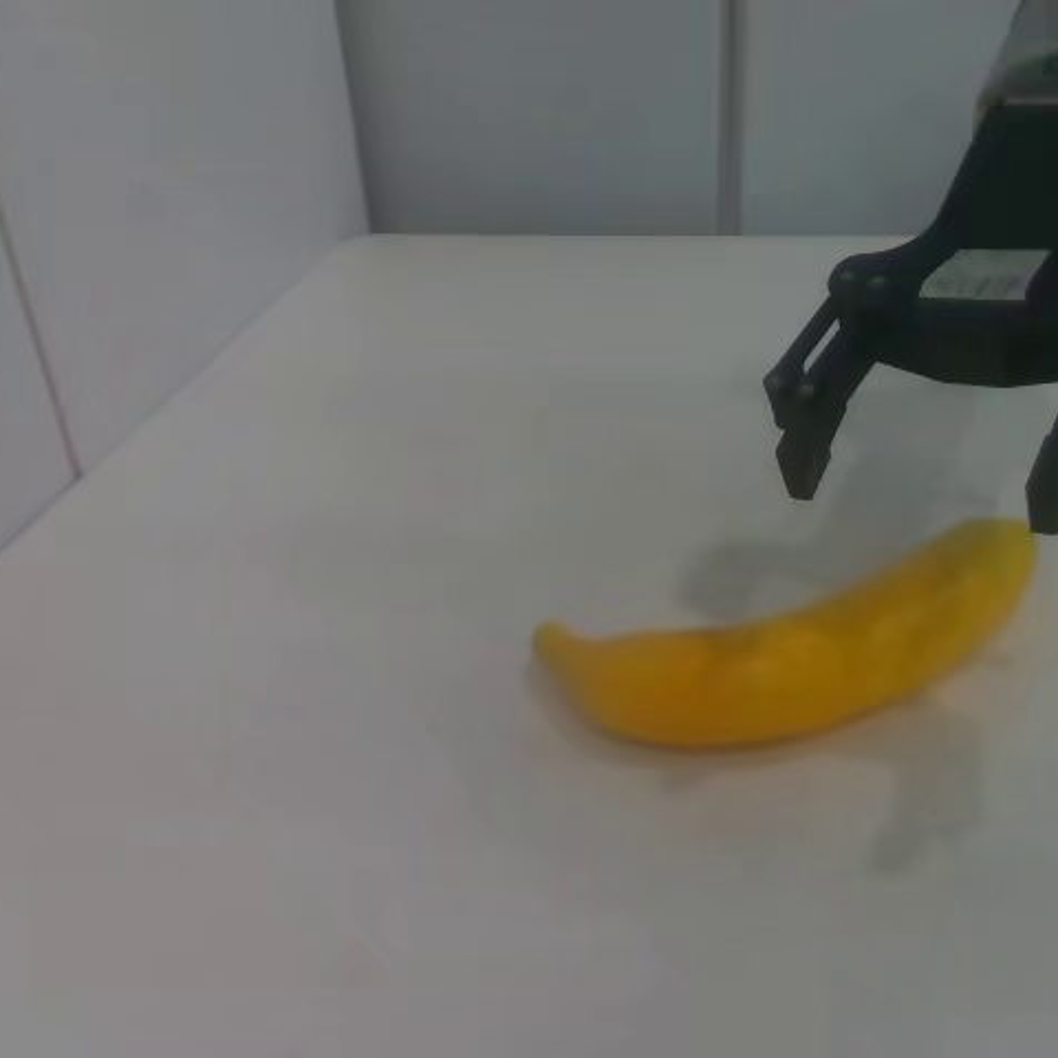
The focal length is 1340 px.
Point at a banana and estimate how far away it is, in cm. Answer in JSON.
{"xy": [792, 649], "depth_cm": 42.0}
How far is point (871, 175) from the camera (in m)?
0.82
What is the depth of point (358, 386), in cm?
69.4
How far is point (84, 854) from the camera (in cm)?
41.5
